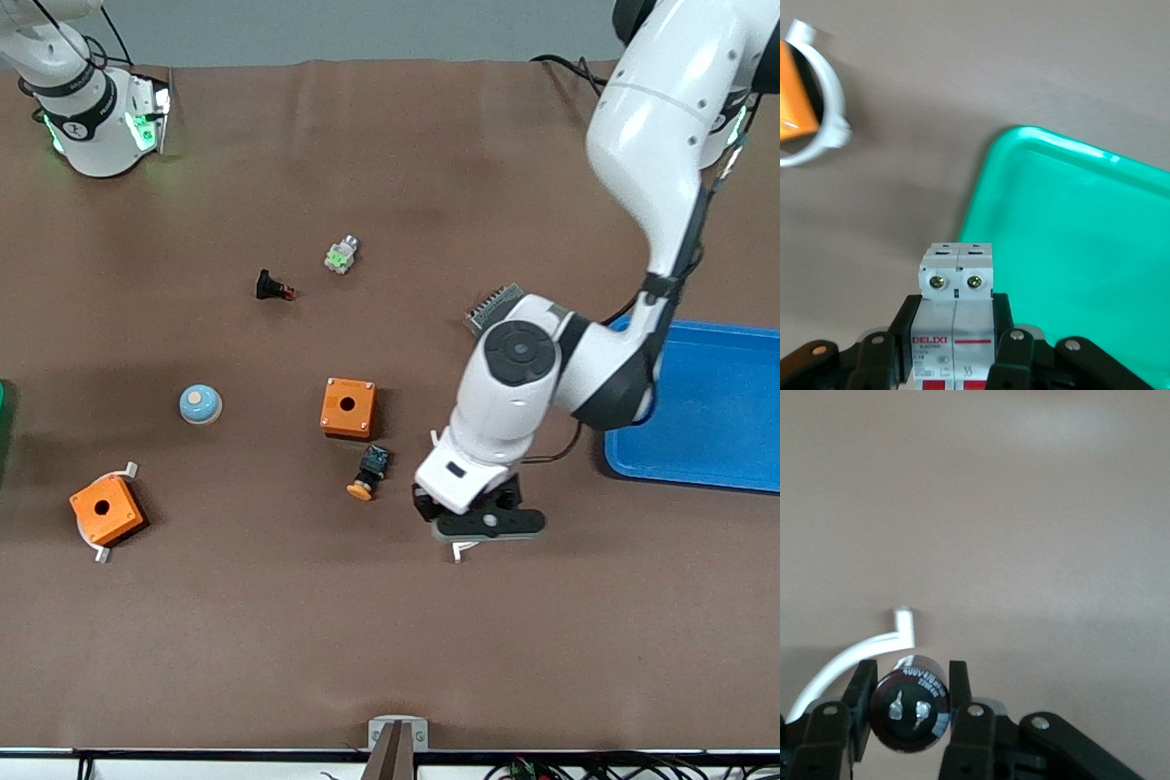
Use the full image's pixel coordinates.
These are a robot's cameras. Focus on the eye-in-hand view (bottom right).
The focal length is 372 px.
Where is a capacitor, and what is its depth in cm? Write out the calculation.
Position in the image: (911, 706)
Edges: (870, 704), (949, 704)
Size in the image = 949 − 870 = 79 px
Real size ≈ 2.8 cm
Distance from the camera = focal length × real size / size in the image = 372 × 2.8 / 79 = 13.2 cm
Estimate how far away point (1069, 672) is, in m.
0.28
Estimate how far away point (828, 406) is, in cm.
29.1
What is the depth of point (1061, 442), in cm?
31.1
